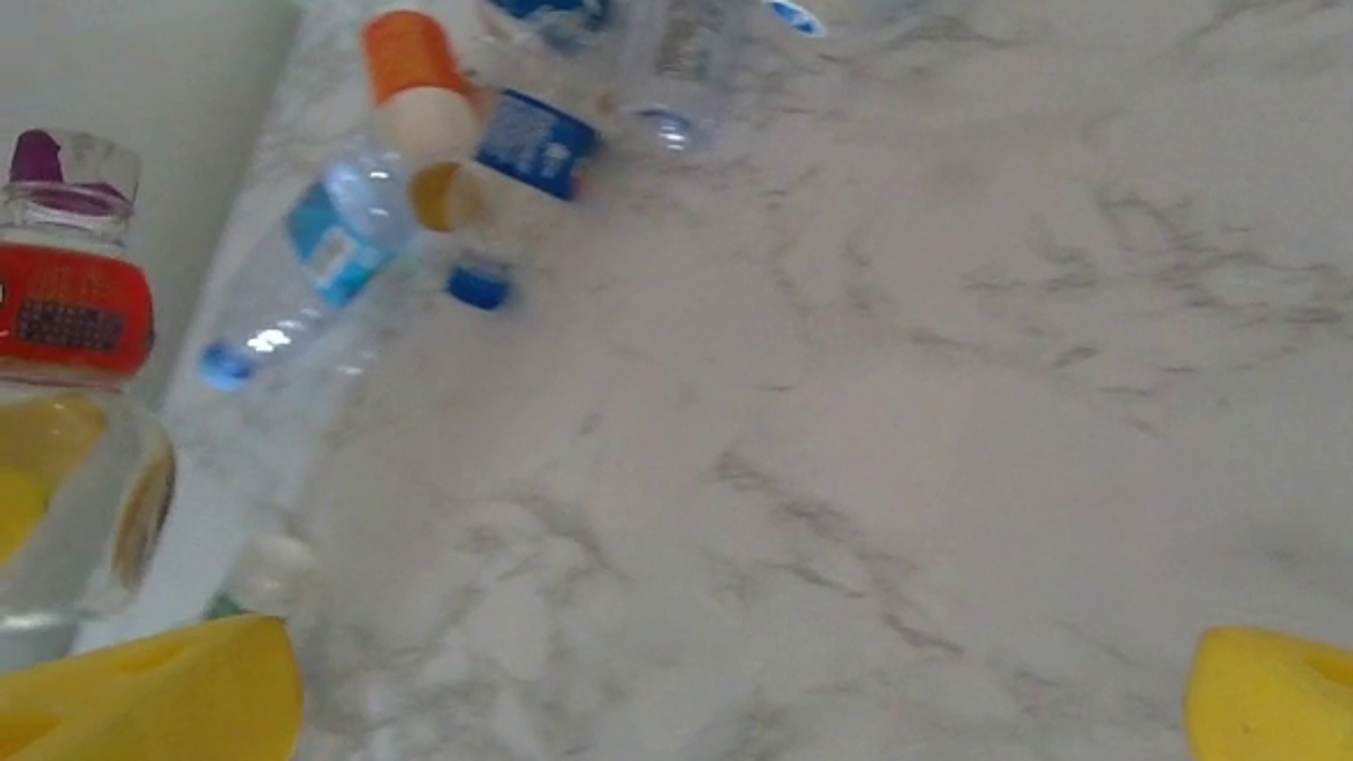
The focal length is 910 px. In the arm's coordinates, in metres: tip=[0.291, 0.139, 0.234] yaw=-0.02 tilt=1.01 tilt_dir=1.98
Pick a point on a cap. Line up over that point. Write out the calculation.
Cap: at (812, 1)
Going straight down, the gripper lands at: (1166, 725)
Offset right in the image: about -0.081 m
Offset up in the image: about 0.279 m
Image right, in the arm's axes = (cos(yaw), sin(yaw)) = (cos(-0.02), sin(-0.02)) = (1.000, -0.020)
Image up, in the arm's axes = (-sin(yaw), cos(yaw)) = (0.020, 1.000)
Move = offset right * image right + offset up * image up = -0.081 * (1.000, -0.020) + 0.279 * (0.020, 1.000) = (-0.075, 0.281) m
Target = tip + move = (0.291, 0.139) + (-0.075, 0.281) = (0.216, 0.420) m
Distance to move = sqrt((-0.075)^2 + 0.281^2) = 0.291 m
Lined up before moving (within 0.02 m)? 0.291 >= 0.02, so no
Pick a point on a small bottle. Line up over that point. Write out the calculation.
Small bottle: at (683, 40)
Going straight down, the gripper lands at: (1166, 725)
Offset right in the image: about -0.144 m
Offset up in the image: about 0.284 m
Image right, in the arm's axes = (cos(yaw), sin(yaw)) = (cos(-0.02), sin(-0.02)) = (1.000, -0.020)
Image up, in the arm's axes = (-sin(yaw), cos(yaw)) = (0.020, 1.000)
Move = offset right * image right + offset up * image up = -0.144 * (1.000, -0.020) + 0.284 * (0.020, 1.000) = (-0.138, 0.287) m
Target = tip + move = (0.291, 0.139) + (-0.138, 0.287) = (0.153, 0.426) m
Distance to move = sqrt((-0.138)^2 + 0.287^2) = 0.318 m
Lined up before moving (within 0.02 m)? 0.318 >= 0.02, so no
